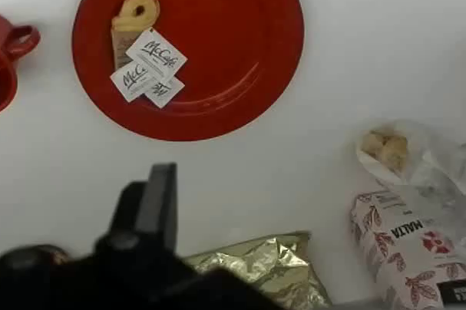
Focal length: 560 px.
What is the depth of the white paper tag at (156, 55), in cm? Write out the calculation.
True size ≈ 5.5 cm
Opposite edges: (137, 39), (175, 72)
Size in the image = √((175 − 137)² + (72 − 39)²) = 50 px
Distance = focal length × true size / size in the image = 560 × 5.5 / 50 = 61.6 cm
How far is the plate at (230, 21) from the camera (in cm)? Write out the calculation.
True size ≈ 25.0 cm
Opposite edges: (72, 37), (303, 37)
Size in the image = 303 − 72 = 231 px
Distance = focal length × true size / size in the image = 560 × 25.0 / 231 = 60.6 cm
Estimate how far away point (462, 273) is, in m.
0.60
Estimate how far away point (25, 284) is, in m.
0.10
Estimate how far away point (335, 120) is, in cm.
72.5
